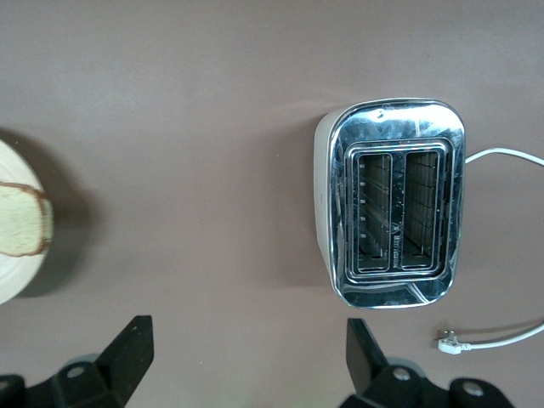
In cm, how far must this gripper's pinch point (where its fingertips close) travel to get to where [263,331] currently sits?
48.5

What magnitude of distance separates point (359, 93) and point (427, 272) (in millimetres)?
287

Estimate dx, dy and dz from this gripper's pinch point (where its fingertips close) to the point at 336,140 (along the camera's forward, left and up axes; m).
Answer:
(0.192, -0.078, 0.130)

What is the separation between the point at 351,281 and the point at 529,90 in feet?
1.396

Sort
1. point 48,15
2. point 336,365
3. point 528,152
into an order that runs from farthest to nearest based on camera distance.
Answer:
point 336,365 > point 528,152 > point 48,15

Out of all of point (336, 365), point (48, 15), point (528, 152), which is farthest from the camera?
point (336, 365)

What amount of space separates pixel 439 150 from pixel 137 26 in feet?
1.512

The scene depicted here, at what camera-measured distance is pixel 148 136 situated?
1.740ft

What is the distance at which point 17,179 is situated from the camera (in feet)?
1.744

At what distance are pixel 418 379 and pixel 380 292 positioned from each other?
31.5 centimetres

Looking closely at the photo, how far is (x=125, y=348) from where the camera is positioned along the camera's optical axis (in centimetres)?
12.2

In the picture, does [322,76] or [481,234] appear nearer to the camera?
[322,76]

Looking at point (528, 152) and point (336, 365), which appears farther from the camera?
point (336, 365)

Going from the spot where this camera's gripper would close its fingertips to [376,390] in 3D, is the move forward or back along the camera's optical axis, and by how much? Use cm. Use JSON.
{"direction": "back", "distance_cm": 6.7}

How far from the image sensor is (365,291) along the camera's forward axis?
15.81 inches

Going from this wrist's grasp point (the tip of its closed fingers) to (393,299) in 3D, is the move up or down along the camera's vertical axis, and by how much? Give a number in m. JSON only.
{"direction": "down", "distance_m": 0.056}

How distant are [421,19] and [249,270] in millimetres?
486

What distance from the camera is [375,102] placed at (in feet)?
1.155

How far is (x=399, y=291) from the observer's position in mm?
398

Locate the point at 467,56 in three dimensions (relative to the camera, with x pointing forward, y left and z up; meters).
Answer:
(0.500, -0.296, 0.229)

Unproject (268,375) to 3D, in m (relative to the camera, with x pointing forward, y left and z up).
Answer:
(0.639, 0.012, -0.332)

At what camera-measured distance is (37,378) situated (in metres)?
0.637

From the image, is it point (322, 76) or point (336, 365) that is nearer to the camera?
point (322, 76)

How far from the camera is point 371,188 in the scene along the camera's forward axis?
40.2 centimetres

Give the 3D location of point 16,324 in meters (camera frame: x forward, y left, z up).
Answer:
(0.611, 0.482, -0.223)

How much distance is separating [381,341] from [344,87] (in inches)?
18.27

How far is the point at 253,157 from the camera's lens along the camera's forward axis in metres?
0.538
